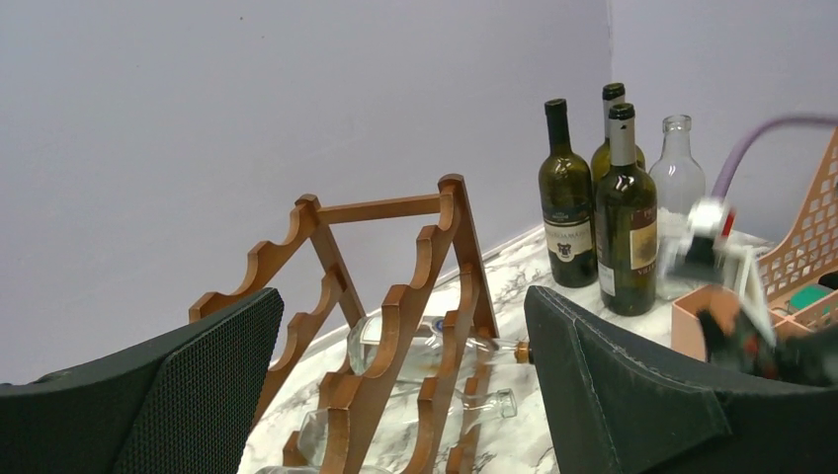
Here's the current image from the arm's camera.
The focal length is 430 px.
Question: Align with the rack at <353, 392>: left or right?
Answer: Left for the rack at <353, 392>.

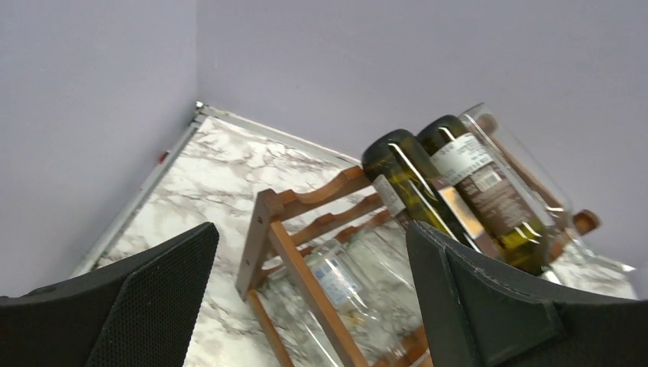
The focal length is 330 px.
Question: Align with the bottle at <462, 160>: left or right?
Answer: Right for the bottle at <462, 160>.

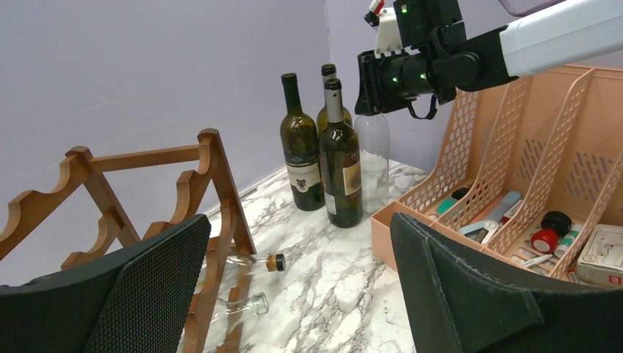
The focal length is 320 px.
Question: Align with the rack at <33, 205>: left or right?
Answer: Left for the rack at <33, 205>.

